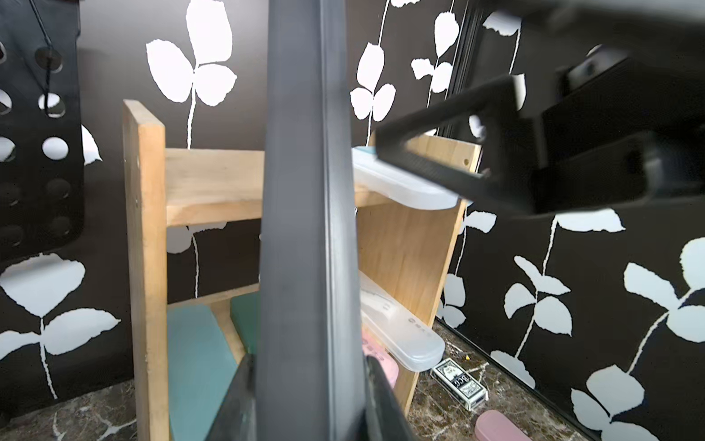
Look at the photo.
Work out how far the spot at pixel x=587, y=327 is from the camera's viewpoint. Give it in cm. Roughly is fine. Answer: 73 centimeters.
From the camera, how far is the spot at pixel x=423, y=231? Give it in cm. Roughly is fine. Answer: 49 centimeters.
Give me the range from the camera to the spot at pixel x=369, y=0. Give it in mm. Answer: 617 millimeters.
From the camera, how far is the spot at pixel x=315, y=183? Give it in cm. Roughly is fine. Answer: 8 centimeters.
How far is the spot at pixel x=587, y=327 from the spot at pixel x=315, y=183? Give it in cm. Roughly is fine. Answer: 85 centimeters.
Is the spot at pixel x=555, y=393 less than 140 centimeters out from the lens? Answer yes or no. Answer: Yes.
